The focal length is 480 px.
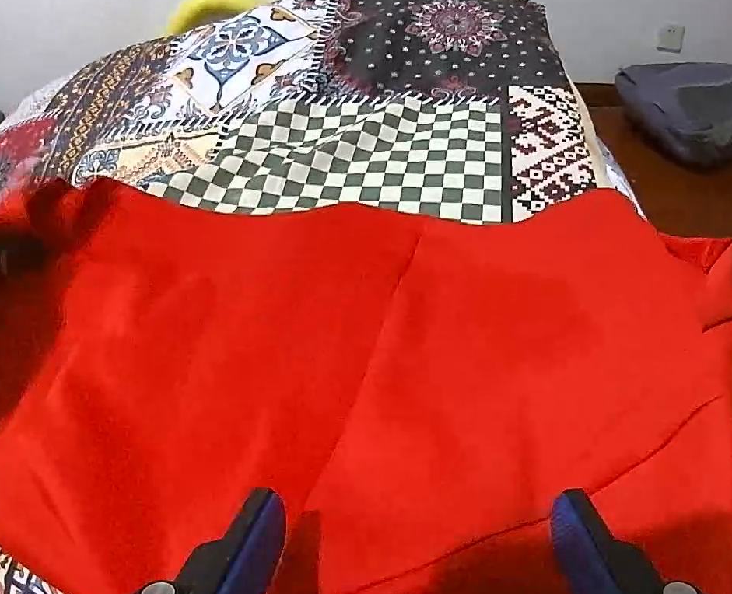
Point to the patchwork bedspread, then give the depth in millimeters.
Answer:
[350, 152], 372 millimeters

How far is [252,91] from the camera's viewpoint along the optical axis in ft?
1.45

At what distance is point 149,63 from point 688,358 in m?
0.63

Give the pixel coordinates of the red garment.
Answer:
[288,347]

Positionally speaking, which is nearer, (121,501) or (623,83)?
(121,501)

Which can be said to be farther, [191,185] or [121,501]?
[191,185]

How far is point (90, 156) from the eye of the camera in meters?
0.44

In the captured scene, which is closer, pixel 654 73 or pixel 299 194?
pixel 299 194

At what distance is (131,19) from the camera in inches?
41.50

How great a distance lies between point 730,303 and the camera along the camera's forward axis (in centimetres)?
14.8

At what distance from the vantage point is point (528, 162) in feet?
1.12

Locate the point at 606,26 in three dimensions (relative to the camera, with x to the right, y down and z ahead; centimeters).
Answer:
(63.1, -79.3, 106.5)

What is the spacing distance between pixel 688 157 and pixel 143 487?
1256 mm

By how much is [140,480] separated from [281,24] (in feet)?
1.58

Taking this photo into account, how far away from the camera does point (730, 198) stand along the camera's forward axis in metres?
0.93

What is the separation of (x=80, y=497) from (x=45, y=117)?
0.56m

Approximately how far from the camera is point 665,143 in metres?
0.98

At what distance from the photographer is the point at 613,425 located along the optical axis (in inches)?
4.85

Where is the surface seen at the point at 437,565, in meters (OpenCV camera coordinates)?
(0.017, 0.066, 0.104)
